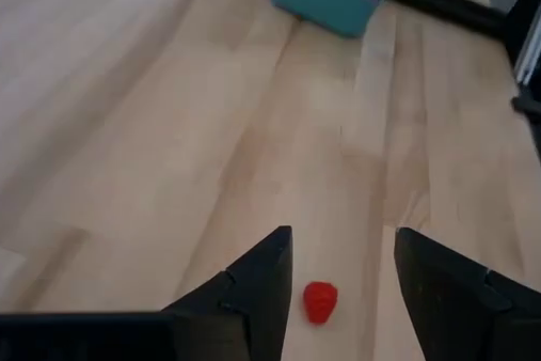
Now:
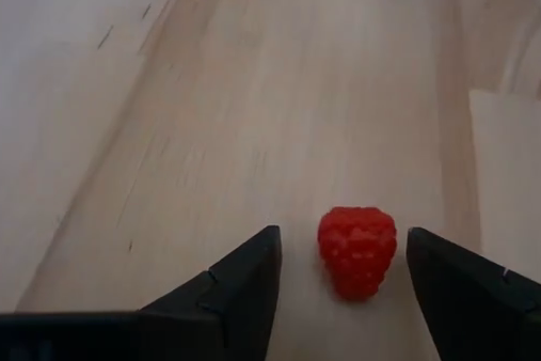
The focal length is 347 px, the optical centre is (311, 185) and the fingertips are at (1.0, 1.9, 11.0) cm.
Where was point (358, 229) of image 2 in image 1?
[322, 293]
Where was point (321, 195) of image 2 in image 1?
[306, 272]
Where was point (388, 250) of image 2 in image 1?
[334, 302]
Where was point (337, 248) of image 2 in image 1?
[312, 300]
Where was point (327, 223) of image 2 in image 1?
[308, 289]
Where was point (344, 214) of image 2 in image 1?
[316, 285]
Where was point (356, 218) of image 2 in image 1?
[321, 288]
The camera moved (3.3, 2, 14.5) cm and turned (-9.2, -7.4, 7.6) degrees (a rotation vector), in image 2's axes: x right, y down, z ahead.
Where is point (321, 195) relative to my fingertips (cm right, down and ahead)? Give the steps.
In image 1: (306, 272)
Lens distortion: small
Without the rotation = (306, 272) rotated by (9.2, 7.4, -7.6) degrees = (358, 212)
Disparity in x = 358 - 321 = 37 px
Pixels from centre = 358 - 311 = 47 px
Depth = (focal length * move right - pixels from centre * move ahead) / disparity = (347 * 3.3 - 47 * 14.5) / 37 = (1145.1 - 681.5) / 37 = 463.6 / 37 = 12.5 cm
Right of the camera = (x - centre x) * depth / focal length = (321 - 311) * 12.5 / 347 = 0.4 cm
Down from the camera = (y - centre y) * depth / focal length = (195 - 185) * 12.5 / 347 = 0.4 cm
Offset = (right, down, depth) - fingertips = (0.4, 0.4, 12.5) - (1.0, 1.9, 11.0) = (-0.6, -1.5, 1.5) cm
Would closing now pinch that exact spot? no
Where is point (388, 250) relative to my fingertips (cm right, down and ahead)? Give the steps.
In image 1: (334, 302)
Lens distortion: small, but there's too little parallax to triangulate reliably
Estimated depth ≈ 10.2 cm
Right of the camera = (x - centre x) * depth / focal length = (388 - 311) * 10.2 / 347 = 2.3 cm
Down from the camera = (y - centre y) * depth / focal length = (250 - 185) * 10.2 / 347 = 1.9 cm
Offset = (right, down, depth) - fingertips = (2.3, 1.9, 10.2) - (1.0, 1.9, 11.0) = (1.3, 0.0, -0.8) cm
Would closing now pinch that exact spot? yes
